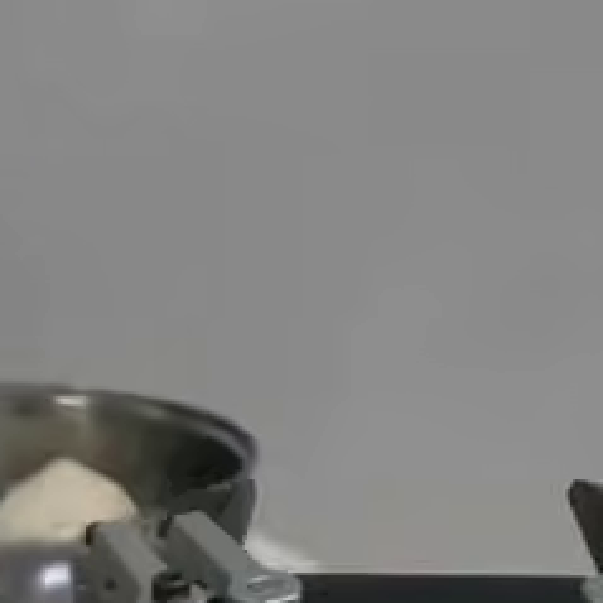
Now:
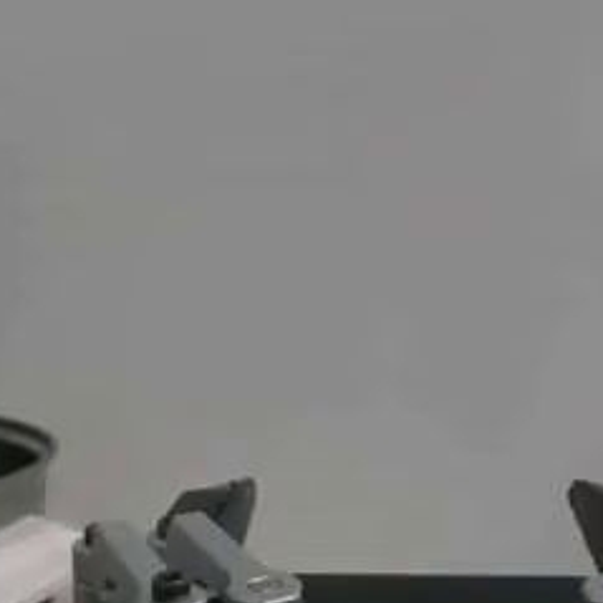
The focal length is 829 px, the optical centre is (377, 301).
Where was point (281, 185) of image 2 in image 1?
[487, 172]
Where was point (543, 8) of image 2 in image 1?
out of view
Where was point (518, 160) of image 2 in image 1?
out of view
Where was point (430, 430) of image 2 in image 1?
out of view
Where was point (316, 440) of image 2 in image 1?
[516, 444]
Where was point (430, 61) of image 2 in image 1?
out of view
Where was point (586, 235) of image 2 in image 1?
out of view
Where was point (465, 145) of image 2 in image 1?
out of view
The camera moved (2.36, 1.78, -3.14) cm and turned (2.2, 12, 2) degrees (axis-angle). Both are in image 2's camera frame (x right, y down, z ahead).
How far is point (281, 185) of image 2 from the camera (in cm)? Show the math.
Same point in image 1: (487, 172)
Lens distortion: small
Corrected for the turn = (487, 172) rotated by (-2.2, -12, -2) degrees = (309, 204)
Shift in x = 309 - 281 = 28 px
Pixels from centre = 309 - 377 = -68 px
Depth = (focal length * move right - pixels from centre * move ahead) / shift = (829 * 2.36 - (-68) * (-3.14)) / 28 = (1956.44 - 213.52) / 28 = 1742.92 / 28 = 62.2 cm
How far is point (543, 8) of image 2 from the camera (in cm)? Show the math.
Same point in image 1: out of view, so can't triangulate
Depth: about 58.1 cm
